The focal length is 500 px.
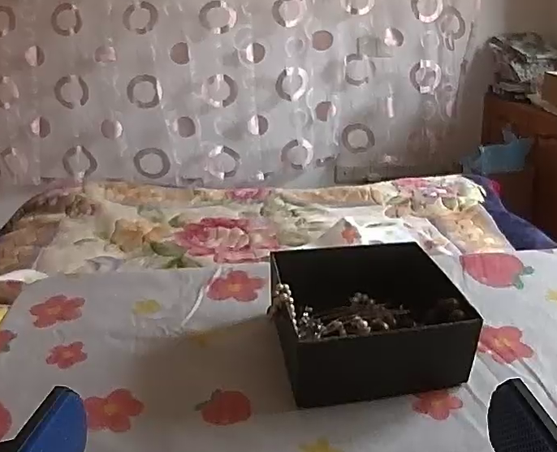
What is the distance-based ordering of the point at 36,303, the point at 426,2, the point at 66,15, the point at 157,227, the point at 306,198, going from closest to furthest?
the point at 36,303 < the point at 157,227 < the point at 306,198 < the point at 66,15 < the point at 426,2

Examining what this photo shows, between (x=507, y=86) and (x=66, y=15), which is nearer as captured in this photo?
(x=66, y=15)

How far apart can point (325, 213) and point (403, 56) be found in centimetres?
114.6

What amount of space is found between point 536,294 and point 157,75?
75.36 inches

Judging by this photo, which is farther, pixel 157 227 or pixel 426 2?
pixel 426 2

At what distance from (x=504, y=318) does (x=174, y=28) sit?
192.9cm

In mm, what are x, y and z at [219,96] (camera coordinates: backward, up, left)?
(-2117, 562, 256)

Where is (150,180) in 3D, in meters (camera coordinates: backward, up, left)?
(-2.207, 0.208, 0.578)

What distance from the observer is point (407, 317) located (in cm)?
40.4

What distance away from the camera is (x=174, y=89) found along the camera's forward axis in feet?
6.815

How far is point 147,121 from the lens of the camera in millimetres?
2107

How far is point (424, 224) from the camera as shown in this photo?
4.273ft

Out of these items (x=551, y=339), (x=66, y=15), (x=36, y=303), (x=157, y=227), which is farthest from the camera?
(x=66, y=15)

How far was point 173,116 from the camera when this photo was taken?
212.0cm

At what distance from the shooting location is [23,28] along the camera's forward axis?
1.859m

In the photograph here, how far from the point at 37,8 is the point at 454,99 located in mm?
1949

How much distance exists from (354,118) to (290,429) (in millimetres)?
2060

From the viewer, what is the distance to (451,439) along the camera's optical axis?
0.283 m

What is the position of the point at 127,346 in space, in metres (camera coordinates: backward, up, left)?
(-0.382, -0.096, 0.122)

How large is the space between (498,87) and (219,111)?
133.6 cm

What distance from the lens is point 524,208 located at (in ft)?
6.418

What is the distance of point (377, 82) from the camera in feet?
7.127

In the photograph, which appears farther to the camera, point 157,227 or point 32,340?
point 157,227
